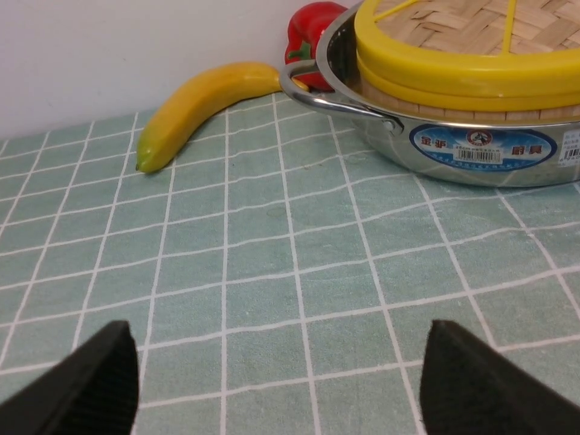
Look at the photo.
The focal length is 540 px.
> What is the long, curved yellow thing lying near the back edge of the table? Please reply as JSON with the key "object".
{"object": "banana"}
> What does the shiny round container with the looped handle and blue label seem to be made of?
It seems to be made of metal, probably stainless steel.
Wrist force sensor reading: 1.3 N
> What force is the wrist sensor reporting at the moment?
The wrist force sensor is reporting 1.3 N.
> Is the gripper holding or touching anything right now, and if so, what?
Nothing, it looks empty
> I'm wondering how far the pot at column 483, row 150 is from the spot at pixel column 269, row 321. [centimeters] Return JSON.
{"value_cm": 16.0}
